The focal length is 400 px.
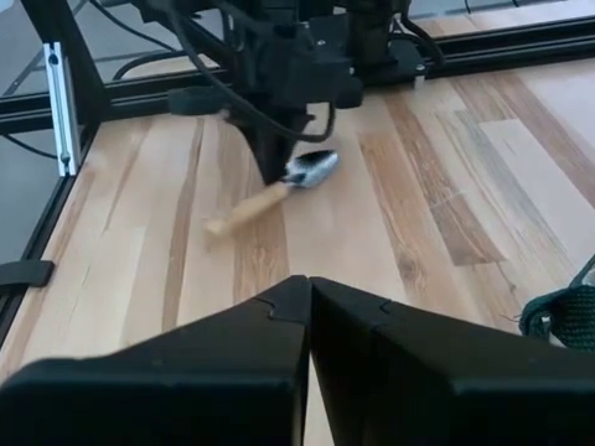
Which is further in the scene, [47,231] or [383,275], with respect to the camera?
[47,231]

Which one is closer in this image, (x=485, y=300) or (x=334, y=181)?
(x=485, y=300)

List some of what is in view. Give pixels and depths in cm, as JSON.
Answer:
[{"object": "blade", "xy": [315, 167], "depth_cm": 39.9}, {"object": "handle", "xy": [233, 217], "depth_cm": 38.0}]

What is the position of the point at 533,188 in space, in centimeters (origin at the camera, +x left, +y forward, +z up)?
(-21.3, 37.8, 3.1)

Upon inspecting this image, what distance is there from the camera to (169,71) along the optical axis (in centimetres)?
58.1

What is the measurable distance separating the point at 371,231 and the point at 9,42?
3.47m

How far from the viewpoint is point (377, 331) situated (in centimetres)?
6.2

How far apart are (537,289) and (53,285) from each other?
0.39m

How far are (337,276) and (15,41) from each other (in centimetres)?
346.4

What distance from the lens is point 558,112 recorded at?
454mm

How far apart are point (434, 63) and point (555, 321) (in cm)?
44.6

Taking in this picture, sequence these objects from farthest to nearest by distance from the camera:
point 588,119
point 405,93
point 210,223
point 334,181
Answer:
point 405,93
point 588,119
point 334,181
point 210,223

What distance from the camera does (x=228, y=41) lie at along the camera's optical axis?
1.133 feet

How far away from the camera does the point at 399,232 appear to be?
0.35m

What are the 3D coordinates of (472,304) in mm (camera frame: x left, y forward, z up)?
(-127, 302, -59)

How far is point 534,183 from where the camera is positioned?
1.251 ft

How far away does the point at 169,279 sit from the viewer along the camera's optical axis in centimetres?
33.5

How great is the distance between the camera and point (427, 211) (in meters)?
0.37
